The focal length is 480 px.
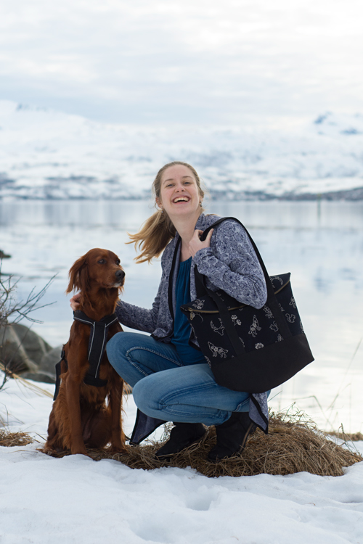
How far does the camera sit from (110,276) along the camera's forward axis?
2756 mm

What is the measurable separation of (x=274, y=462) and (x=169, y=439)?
610 millimetres

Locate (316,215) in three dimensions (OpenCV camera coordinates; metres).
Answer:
(13.86, -5.83, 49.19)

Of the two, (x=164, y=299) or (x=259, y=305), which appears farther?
(x=164, y=299)

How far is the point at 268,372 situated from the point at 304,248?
692 inches

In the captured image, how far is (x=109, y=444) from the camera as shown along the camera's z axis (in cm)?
304

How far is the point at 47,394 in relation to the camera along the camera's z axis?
4602 mm

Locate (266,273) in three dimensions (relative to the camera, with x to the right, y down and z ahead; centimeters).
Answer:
(44, 1, 248)

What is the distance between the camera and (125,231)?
979 inches

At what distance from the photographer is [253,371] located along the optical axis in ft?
7.77

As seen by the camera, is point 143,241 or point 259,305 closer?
point 259,305

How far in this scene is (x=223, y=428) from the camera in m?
2.67

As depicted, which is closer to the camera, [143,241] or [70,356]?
[70,356]

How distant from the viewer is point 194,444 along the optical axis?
9.04 ft

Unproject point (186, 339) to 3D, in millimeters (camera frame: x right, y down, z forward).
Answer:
(28, 398, 2848)

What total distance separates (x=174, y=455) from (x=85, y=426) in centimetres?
59

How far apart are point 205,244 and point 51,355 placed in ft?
13.6

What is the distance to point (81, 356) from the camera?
2695 millimetres

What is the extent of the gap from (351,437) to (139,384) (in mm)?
2080

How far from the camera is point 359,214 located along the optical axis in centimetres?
4962

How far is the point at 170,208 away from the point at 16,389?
8.18 ft
